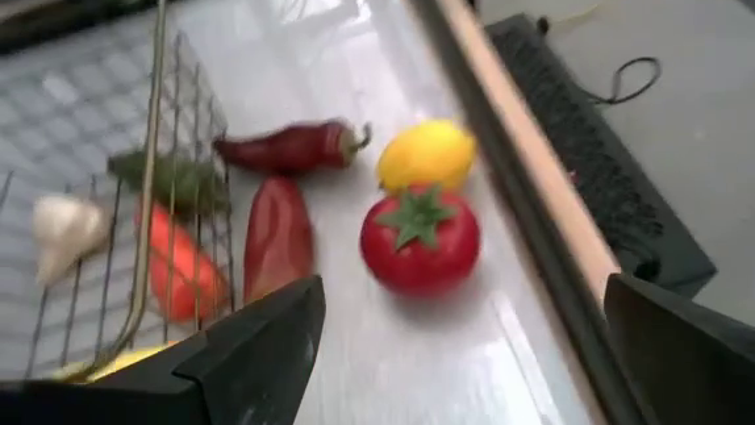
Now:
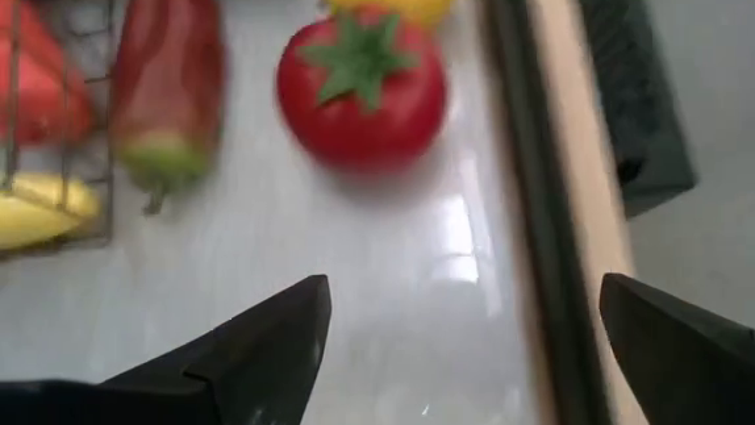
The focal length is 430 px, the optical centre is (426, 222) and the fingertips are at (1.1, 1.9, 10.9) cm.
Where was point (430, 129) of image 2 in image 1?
[472, 254]
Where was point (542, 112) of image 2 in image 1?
[549, 228]
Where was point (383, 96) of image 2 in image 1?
[437, 237]
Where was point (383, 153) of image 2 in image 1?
[442, 277]
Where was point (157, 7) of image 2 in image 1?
[270, 214]
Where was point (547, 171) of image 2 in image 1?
[565, 269]
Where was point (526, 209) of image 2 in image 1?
[556, 301]
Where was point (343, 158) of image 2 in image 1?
[415, 286]
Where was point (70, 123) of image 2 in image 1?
[213, 299]
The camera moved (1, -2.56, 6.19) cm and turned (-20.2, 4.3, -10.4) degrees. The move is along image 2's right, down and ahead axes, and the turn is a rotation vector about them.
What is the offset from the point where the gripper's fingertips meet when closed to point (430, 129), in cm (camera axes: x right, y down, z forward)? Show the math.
Match in image 1: (472, 254)
Lens distortion: small
With the camera's turn undone = (472, 254) rotated by (20.2, -4.3, 10.4) degrees = (448, 105)
Parallax in y = 105 − 129 = -24 px
Pixels from centre = 105 − 222 = -117 px
Depth = (focal length × move down − pixels from centre × move ahead) / parallax = (430 × (-2.56) − (-117) × 6.19) / (-24) = (-1100.8 − (-724.23)) / (-24) = -376.57 / (-24) = 15.7 cm
Right of the camera = (x − centre x) × depth / focal length = (430 − 426) × 15.7 / 430 = 0.1 cm
Down from the camera = (y − centre y) × depth / focal length = (129 − 222) × 15.7 / 430 = -3.4 cm
Offset = (right, down, depth) − fingertips = (0.1, -3.4, 15.7) − (1.1, 1.9, 10.9) = (-1.0, -5.3, 4.8) cm
Would closing now pinch that exact spot? no
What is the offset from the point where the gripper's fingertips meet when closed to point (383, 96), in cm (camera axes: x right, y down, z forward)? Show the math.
Match in image 1: (437, 237)
Lens distortion: small
With the camera's turn undone = (437, 237) rotated by (20.2, -4.3, 10.4) degrees = (416, 80)
Parallax in x = 416 − 383 = 33 px
Pixels from centre = 416 − 426 = -10 px
Depth = (focal length × move right − pixels from centre × move ahead) / parallax = (430 × 1 − (-10) × 6.19) / 33 = (430 − (-61.9)) / 33 = 491.9 / 33 = 14.9 cm
Right of the camera = (x − centre x) × depth / focal length = (383 − 426) × 14.9 / 430 = -1.5 cm
Down from the camera = (y − centre y) × depth / focal length = (96 − 222) × 14.9 / 430 = -4.4 cm
Offset = (right, down, depth) − fingertips = (-1.5, -4.4, 14.9) − (1.1, 1.9, 10.9) = (-2.6, -6.3, 4.0) cm
Would closing now pinch that exact spot? no
